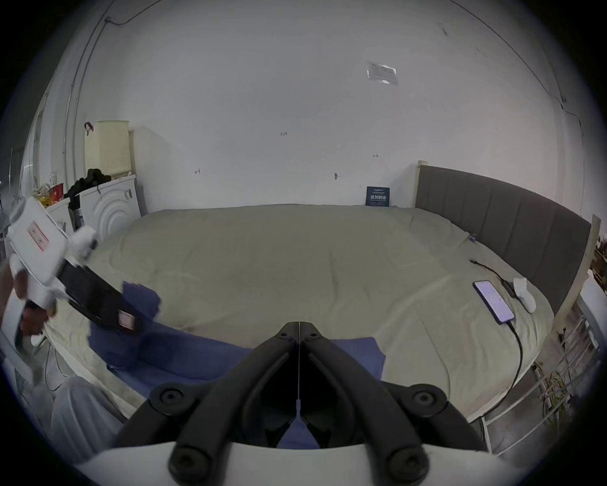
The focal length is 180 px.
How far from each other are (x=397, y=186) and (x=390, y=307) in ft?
3.603

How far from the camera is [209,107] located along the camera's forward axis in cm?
93.0

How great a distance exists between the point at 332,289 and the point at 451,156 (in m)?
1.498

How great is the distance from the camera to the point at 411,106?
2.975 feet

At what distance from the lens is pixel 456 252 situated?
1.661 feet

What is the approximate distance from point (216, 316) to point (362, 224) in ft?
2.209

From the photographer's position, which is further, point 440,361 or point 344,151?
point 344,151

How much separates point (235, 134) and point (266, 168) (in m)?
0.327

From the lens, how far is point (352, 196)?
47.43 inches

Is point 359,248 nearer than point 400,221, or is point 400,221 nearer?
point 359,248

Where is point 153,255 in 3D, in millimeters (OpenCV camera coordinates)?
(-544, 46, 519)

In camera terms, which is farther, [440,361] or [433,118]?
[433,118]

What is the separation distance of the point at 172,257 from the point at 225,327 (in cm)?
37.9

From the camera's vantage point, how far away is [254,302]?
365 mm

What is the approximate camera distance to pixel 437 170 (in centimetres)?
83.5

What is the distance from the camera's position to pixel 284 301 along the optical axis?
1.214ft

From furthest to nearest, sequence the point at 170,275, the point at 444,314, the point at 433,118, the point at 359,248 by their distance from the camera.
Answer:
the point at 433,118 → the point at 359,248 → the point at 170,275 → the point at 444,314

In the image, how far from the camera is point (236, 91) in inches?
35.16

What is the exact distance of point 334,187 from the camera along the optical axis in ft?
3.881

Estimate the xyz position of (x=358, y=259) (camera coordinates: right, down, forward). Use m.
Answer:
(0.161, 0.049, 0.514)

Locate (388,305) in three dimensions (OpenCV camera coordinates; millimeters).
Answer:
(182, 133, 349)

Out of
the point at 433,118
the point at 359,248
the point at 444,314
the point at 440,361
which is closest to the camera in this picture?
the point at 440,361

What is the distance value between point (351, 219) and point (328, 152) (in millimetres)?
545
